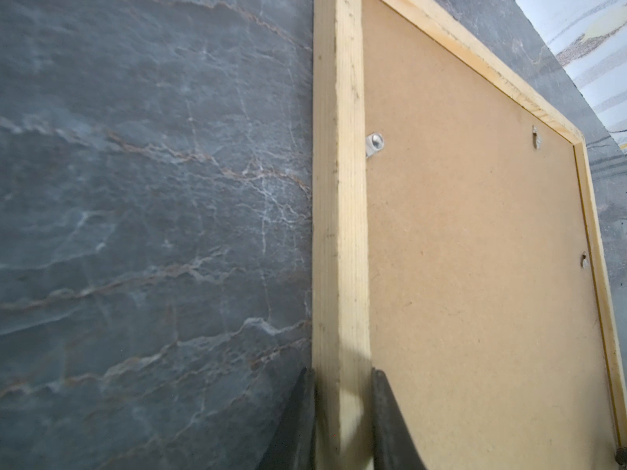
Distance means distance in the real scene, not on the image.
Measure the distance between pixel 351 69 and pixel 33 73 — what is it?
0.098 metres

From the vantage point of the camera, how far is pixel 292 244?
10.5 centimetres

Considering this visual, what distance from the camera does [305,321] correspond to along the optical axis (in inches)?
4.09

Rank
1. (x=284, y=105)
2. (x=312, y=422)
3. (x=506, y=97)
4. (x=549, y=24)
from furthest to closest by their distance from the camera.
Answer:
(x=549, y=24), (x=506, y=97), (x=284, y=105), (x=312, y=422)

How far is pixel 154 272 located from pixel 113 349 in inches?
0.81

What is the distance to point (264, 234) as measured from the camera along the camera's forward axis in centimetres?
10.1

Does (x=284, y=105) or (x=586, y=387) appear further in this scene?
(x=586, y=387)

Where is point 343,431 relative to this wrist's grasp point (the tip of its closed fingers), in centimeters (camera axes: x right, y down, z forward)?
(-0.1, 0.6, -1.4)

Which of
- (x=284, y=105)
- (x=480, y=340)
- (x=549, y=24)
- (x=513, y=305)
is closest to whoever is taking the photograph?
(x=284, y=105)

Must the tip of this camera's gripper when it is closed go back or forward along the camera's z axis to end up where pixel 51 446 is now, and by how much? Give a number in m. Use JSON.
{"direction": "back", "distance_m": 0.023}

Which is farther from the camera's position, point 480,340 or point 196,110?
point 480,340

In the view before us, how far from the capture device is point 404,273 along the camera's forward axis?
11.5 cm

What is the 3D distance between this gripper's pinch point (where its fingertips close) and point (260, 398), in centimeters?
2.8

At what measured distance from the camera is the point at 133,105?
8.8 centimetres

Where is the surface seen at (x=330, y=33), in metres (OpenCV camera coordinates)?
(0.008, -0.081, 0.111)

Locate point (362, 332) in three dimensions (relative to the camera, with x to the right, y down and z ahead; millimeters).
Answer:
(17, 32, 90)

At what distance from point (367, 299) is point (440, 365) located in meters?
0.059

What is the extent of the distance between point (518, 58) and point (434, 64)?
0.604ft

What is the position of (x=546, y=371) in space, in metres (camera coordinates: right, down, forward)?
(0.163, 0.089, 0.166)

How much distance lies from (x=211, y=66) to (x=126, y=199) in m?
0.054

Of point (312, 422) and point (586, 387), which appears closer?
point (312, 422)

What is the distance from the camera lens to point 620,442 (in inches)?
8.66

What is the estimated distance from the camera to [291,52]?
117 millimetres

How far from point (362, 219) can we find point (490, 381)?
117mm

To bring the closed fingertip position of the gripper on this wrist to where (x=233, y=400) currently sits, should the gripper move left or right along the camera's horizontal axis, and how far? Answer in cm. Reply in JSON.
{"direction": "left", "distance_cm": 3.6}

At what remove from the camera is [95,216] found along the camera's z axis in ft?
0.263

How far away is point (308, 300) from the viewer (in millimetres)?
106
